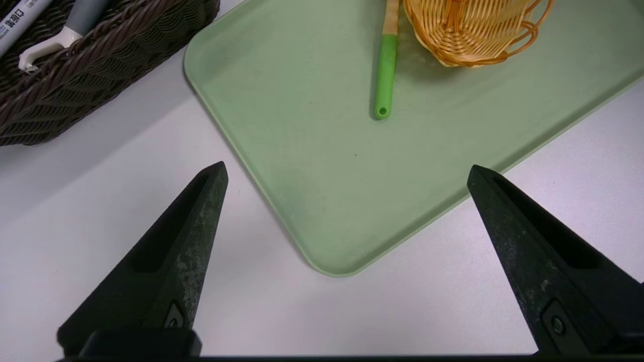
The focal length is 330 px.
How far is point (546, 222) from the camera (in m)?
0.09
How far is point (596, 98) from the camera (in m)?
0.29
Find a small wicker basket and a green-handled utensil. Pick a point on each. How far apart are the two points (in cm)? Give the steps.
Small wicker basket: at (468, 30), depth ≈ 28.4 cm
Green-handled utensil: at (390, 28), depth ≈ 29.2 cm
Gap across the image ≈ 6.8 cm
Depth gap = 29.2 - 28.4 = 0.8 cm
Total distance = √(gap across the image² + depth gap²) = √(6.8² + 0.8²) = 6.8 cm
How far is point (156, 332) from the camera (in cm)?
6.1
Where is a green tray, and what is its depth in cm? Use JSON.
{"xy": [360, 176], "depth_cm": 29.7}
